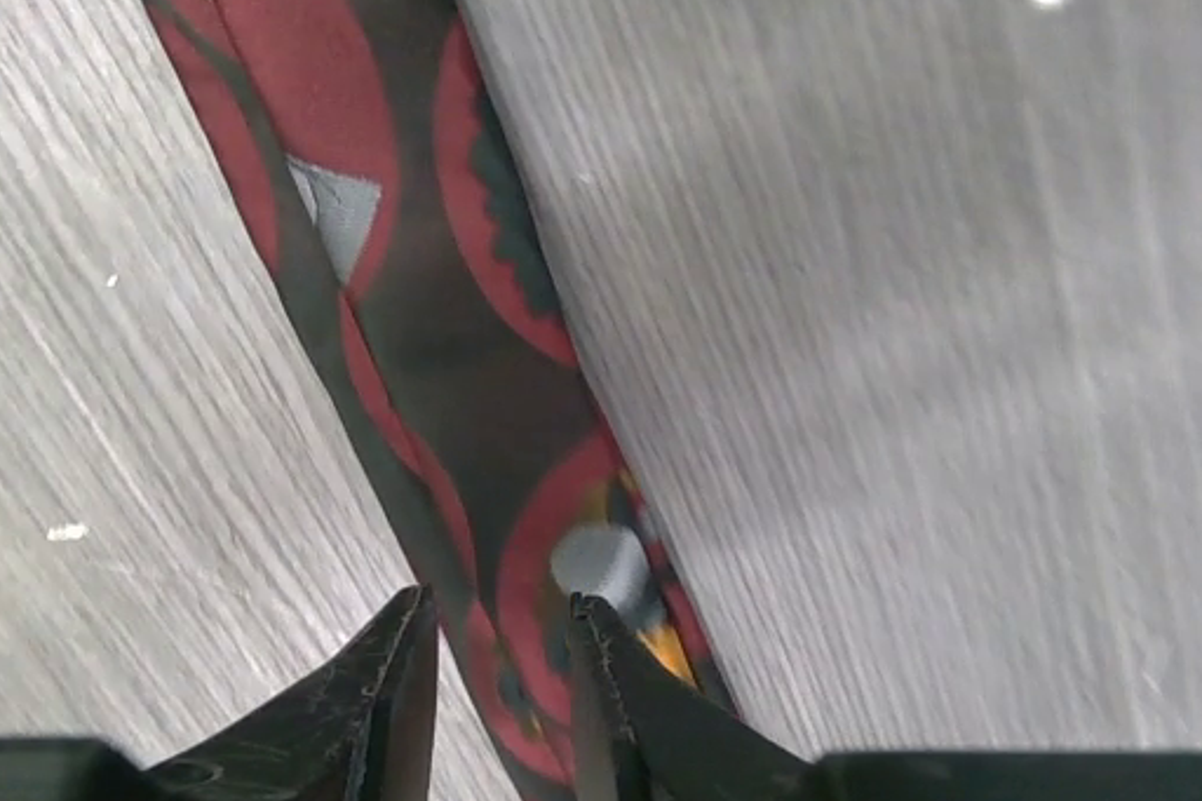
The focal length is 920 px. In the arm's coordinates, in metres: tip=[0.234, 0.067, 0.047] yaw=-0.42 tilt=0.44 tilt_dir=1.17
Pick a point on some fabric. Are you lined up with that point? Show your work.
Fabric: at (322, 59)
Spot straight below the gripper: (505, 529)
Offset right in the image ≈ -0.029 m
Offset up in the image ≈ 0.082 m
Image right, in the arm's axes = (cos(yaw), sin(yaw)) = (cos(-0.42), sin(-0.42)) = (0.913, -0.408)
Image up, in the arm's axes = (-sin(yaw), cos(yaw)) = (0.408, 0.913)
Move = offset right * image right + offset up * image up = -0.029 * (0.913, -0.408) + 0.082 * (0.408, 0.913) = (0.007, 0.087) m
New position = tip + move = (0.234, 0.067) + (0.007, 0.087) = (0.241, 0.154) m
Distance to move = sqrt(0.007^2 + 0.087^2) = 0.087 m
Lined up (within 0.02 m)? 0.087 >= 0.02, so no
